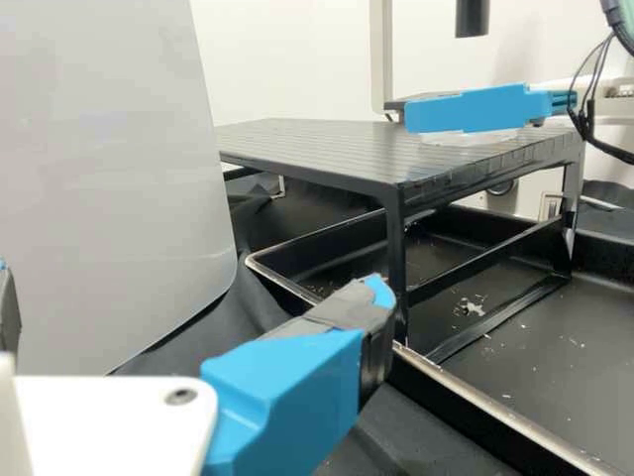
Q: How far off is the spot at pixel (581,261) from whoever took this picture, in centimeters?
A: ~44.9 centimeters
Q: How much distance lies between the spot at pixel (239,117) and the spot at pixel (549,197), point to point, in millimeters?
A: ~715 millimeters
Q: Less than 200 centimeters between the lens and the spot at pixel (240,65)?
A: yes
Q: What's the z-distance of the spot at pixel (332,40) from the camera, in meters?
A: ~1.073 meters
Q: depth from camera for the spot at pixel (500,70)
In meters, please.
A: ~0.798 meters
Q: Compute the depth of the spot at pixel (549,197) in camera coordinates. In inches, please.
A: ~22.5 inches
